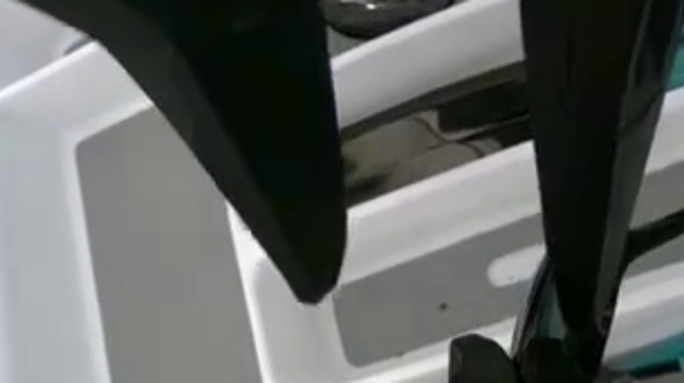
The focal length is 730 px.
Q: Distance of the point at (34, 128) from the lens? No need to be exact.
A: Somewhere near 38 centimetres.
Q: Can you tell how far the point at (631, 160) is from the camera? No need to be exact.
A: 9 centimetres or so.
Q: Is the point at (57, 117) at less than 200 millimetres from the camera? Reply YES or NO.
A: NO
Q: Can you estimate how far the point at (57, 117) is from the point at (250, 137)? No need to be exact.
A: Close to 28 centimetres.
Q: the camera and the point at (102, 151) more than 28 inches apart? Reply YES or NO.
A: NO
